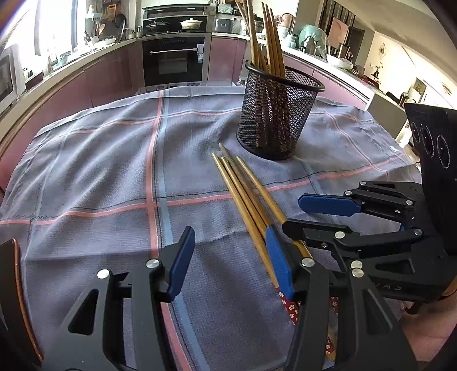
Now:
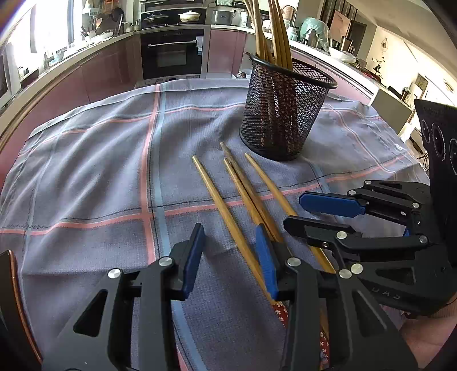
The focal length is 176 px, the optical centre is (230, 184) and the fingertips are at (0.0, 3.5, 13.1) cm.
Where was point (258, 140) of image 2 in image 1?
[253, 141]
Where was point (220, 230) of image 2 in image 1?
[218, 218]
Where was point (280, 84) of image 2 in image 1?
[273, 90]
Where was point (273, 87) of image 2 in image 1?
[267, 92]
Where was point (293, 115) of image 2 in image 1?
[286, 118]
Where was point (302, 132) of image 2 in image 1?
[294, 134]
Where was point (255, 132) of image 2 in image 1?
[250, 134]
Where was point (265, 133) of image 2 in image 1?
[260, 135]
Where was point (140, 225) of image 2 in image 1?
[144, 214]
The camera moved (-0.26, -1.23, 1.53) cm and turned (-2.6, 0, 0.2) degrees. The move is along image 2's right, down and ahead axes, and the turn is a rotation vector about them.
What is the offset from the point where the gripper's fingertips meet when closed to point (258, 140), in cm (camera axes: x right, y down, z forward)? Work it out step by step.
In image 1: (253, 141)
Lens distortion: small
Without the rotation = (253, 141) rotated by (2.6, 0, -0.2) degrees = (253, 132)
Shift in y = 132 - 140 = -8 px, too small to triangulate
Estimated depth ~ 17.6 cm
Right of the camera = (x - centre x) * depth / focal length = (258 - 230) * 17.6 / 176 = 2.8 cm
Down from the camera = (y - centre y) * depth / focal length = (140 - 184) * 17.6 / 176 = -4.4 cm
From the fingertips = (right, down, depth) - fingertips = (2.8, -4.4, 17.6) - (0.0, 3.5, 13.1) = (2.8, -7.9, 4.5) cm
Between the fingers? no
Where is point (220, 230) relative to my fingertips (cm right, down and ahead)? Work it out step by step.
In image 1: (218, 218)
Lens distortion: small
Without the rotation = (218, 218) rotated by (2.6, 0, -0.2) degrees = (218, 210)
Shift in y = 210 - 230 = -20 px
Pixels from centre = 210 - 184 = 26 px
Depth = (focal length * move down - pixels from centre * move ahead) / shift = (176 * (-1.23) - 26 * 1.53) / (-20) = (-216.48 - 39.78) / (-20) = -256.26 / (-20) = 12.8 cm
Right of the camera = (x - centre x) * depth / focal length = (220 - 230) * 12.8 / 176 = -0.7 cm
Down from the camera = (y - centre y) * depth / focal length = (230 - 184) * 12.8 / 176 = 3.3 cm
From the fingertips = (right, down, depth) - fingertips = (-0.7, 3.3, 12.8) - (0.0, 3.5, 13.1) = (-0.7, -0.2, -0.3) cm
Between the fingers? yes
